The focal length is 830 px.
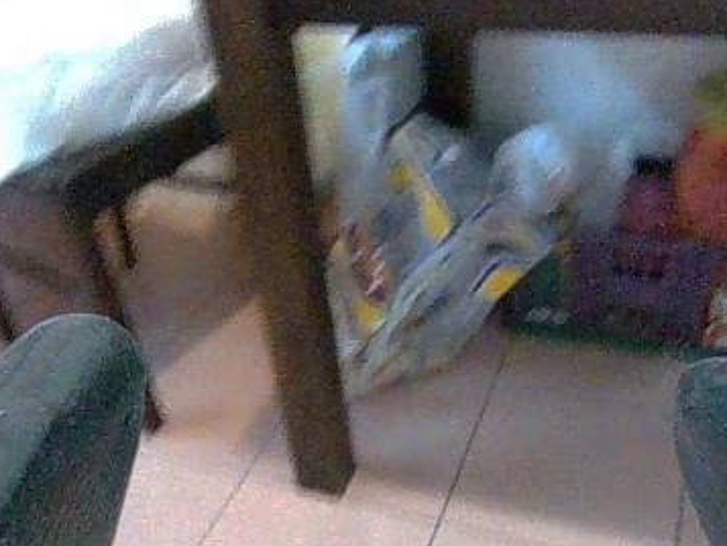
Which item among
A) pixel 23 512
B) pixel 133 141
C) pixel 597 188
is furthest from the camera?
pixel 597 188

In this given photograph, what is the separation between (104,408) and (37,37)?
0.990 meters

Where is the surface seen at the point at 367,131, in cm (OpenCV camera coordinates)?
(0.5, -20.7, 123.2)

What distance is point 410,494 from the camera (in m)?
1.030

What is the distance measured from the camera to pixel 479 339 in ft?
4.174

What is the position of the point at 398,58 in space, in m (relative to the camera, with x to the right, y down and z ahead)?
(0.049, -0.310, 1.216)

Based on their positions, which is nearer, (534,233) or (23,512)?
(23,512)

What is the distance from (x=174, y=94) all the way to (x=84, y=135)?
13.8 centimetres

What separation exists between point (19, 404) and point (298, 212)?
0.744 m

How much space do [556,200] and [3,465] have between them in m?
1.178

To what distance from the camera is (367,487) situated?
3.431 feet

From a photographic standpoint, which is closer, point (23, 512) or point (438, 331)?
point (23, 512)

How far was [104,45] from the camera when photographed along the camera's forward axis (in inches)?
39.49

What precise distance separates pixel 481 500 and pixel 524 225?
38.9cm

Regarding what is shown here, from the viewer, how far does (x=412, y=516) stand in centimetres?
100.2

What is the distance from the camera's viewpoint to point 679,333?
120.6 centimetres

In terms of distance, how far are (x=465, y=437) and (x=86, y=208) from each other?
1.861 ft

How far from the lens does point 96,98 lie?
3.317ft

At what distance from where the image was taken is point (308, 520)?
39.81 inches

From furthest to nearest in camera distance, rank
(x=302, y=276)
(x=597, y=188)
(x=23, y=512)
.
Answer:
(x=597, y=188) > (x=302, y=276) > (x=23, y=512)

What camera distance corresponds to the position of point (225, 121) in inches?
30.65

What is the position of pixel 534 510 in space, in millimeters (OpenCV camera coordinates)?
(207, 288, 988)

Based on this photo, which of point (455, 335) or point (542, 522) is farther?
point (455, 335)
